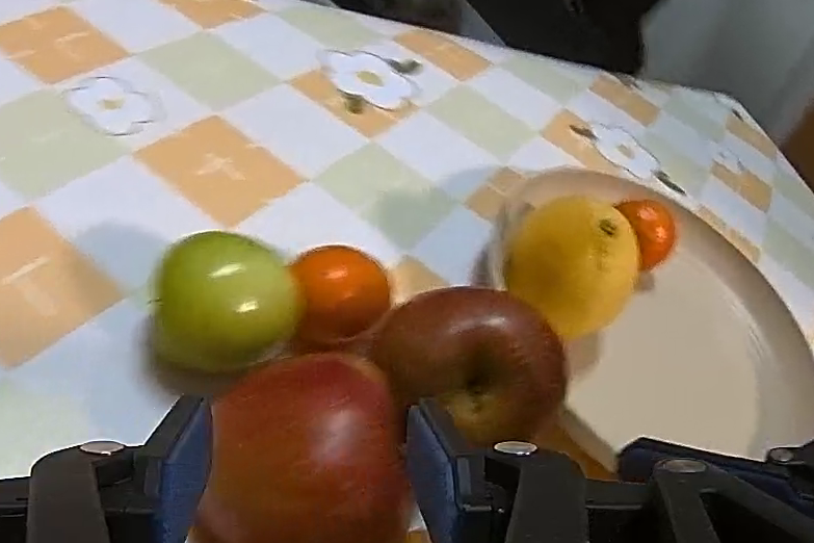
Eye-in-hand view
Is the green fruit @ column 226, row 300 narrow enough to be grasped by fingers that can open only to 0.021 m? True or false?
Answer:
false
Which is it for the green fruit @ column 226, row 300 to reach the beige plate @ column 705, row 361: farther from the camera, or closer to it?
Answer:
farther
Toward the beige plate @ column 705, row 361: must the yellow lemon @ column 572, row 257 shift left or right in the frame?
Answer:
right
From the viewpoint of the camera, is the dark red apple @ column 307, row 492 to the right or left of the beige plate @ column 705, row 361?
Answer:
left
